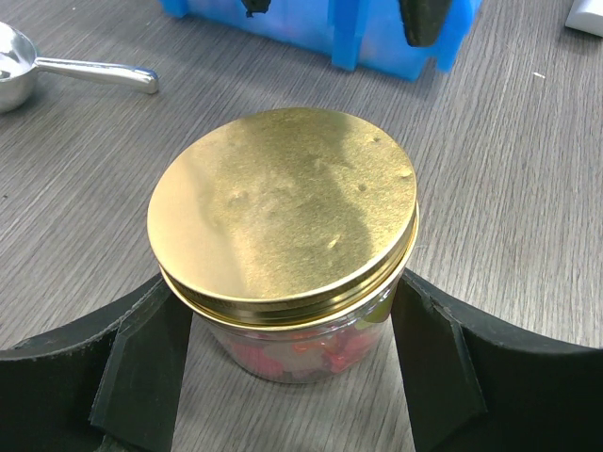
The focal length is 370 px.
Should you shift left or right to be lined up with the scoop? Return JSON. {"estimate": "left"}
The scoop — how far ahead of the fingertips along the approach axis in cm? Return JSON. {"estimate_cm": 13.2}
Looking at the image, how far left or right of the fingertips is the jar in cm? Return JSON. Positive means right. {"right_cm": -0.2}
